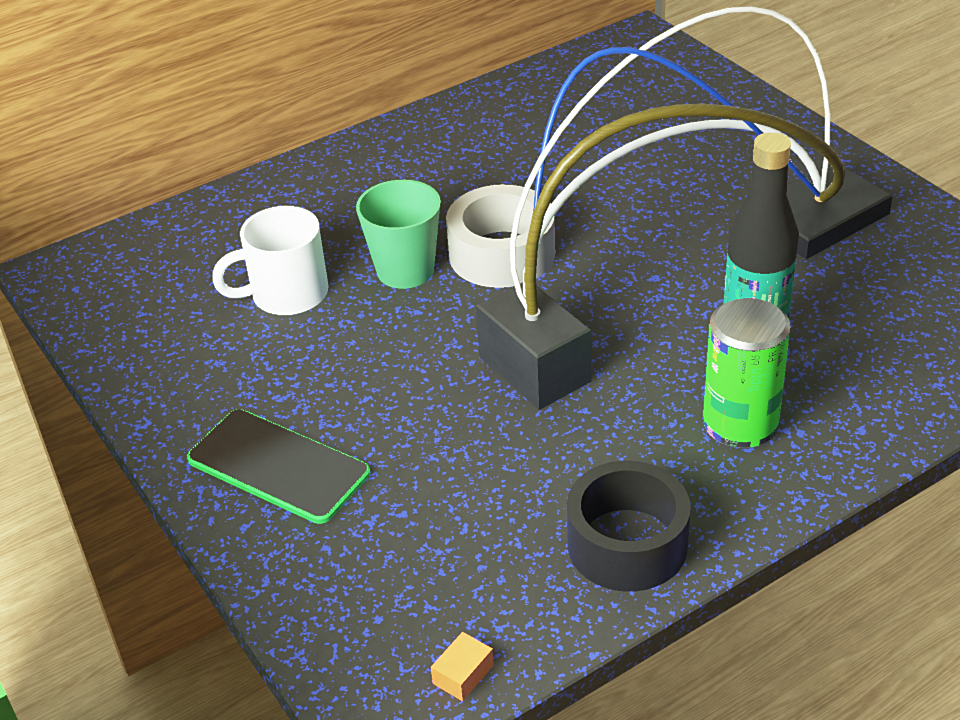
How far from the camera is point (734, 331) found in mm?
1197

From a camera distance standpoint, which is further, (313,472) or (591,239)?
(591,239)

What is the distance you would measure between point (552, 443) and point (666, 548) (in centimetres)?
18.6

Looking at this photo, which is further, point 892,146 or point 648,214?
point 892,146

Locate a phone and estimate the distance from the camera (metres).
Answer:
[279, 465], 1.269 metres

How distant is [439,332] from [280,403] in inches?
6.76

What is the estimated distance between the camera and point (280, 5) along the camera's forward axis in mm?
1543

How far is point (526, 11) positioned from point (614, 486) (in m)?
0.753

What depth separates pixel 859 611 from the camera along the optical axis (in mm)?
2005

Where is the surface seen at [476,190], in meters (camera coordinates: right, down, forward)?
(-0.004, -0.174, 1.493)

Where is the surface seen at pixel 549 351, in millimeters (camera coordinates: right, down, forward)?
(61, -7, 1276)

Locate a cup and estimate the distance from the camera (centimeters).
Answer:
(401, 246), 141.0 centimeters

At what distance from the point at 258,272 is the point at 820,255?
0.560 metres

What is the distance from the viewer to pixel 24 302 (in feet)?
4.830

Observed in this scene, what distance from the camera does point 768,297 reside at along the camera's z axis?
1.280 metres

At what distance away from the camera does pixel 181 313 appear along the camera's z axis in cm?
144.6

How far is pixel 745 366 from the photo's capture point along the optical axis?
3.931 ft

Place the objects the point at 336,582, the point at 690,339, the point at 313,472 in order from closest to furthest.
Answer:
the point at 336,582
the point at 313,472
the point at 690,339

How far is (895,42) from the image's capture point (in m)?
3.124
